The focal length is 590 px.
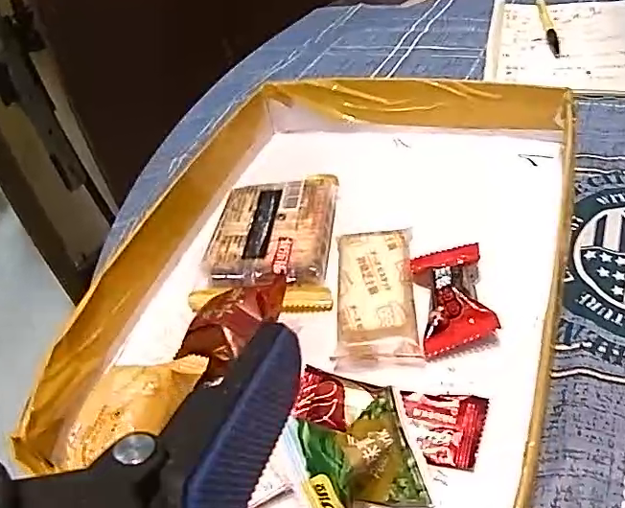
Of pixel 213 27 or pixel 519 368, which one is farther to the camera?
pixel 213 27

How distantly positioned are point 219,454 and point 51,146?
1380 millimetres

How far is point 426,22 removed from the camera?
1.808 feet

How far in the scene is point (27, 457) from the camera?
24.1 centimetres

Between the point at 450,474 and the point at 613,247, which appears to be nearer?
the point at 450,474

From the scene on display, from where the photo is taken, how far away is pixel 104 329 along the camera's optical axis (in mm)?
311

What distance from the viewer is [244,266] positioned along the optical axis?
320mm

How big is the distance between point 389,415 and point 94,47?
3.997ft

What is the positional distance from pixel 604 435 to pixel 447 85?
250mm

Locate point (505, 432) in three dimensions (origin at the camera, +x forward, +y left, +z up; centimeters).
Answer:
(23.1, -7.7, -7.7)

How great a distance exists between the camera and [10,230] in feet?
6.626

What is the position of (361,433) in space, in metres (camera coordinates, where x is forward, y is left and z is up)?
(0.226, -0.016, -0.071)

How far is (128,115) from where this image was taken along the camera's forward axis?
4.390 ft

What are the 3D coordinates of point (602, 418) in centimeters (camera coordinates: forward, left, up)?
(22.1, -11.7, -7.3)

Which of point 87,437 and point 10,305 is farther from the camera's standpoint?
point 10,305

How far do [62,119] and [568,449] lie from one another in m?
1.341

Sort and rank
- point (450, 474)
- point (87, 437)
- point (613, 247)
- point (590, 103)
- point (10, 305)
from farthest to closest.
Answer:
1. point (10, 305)
2. point (590, 103)
3. point (613, 247)
4. point (87, 437)
5. point (450, 474)

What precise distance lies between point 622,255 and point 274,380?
0.794 ft

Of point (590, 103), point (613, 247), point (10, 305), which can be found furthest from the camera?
point (10, 305)

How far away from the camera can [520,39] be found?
1.558ft

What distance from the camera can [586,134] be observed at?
1.191ft

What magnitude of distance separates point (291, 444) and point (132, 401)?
83 millimetres

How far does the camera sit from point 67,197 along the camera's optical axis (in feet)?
4.646
